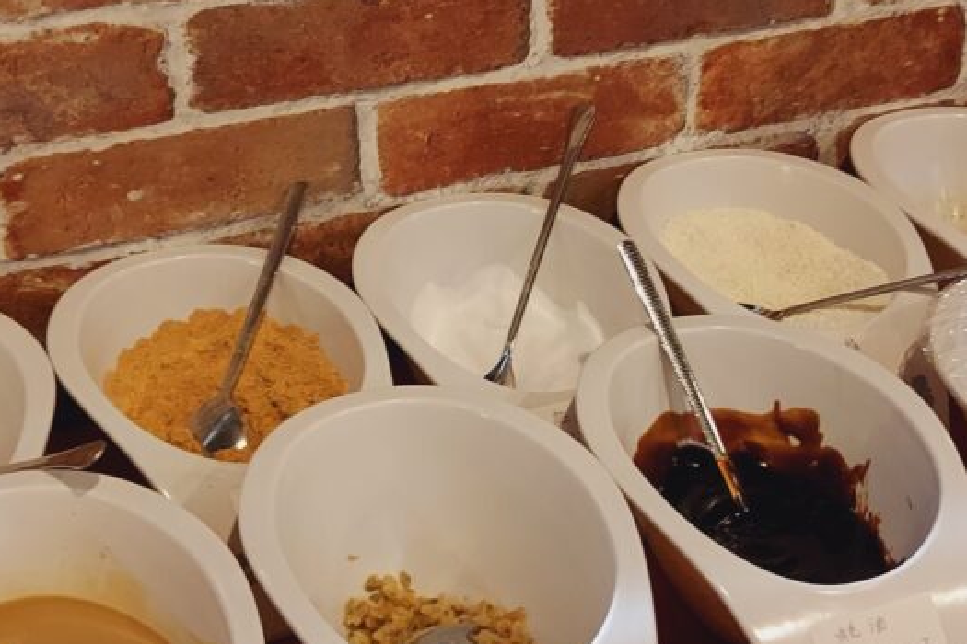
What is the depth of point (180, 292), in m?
0.75
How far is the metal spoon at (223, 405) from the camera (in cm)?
77.2
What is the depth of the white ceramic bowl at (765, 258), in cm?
88.7
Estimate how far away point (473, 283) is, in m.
0.75
